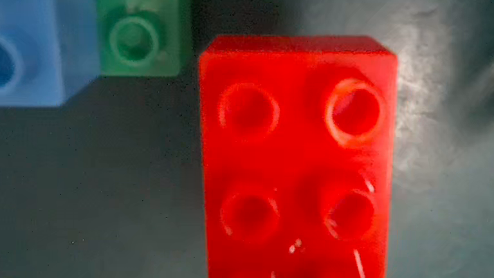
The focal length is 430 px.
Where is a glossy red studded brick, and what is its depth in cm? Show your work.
Pixel: (294, 183)
Opposite edges: (206, 226), (388, 226)
Span in the image = 388 - 206 = 182 px
True span ~ 3.6 cm
Depth = focal length * true span / span in the image = 430 * 3.6 / 182 = 8.5 cm
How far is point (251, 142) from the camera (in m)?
0.079
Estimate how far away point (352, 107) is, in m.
0.076
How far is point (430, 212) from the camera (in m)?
0.129
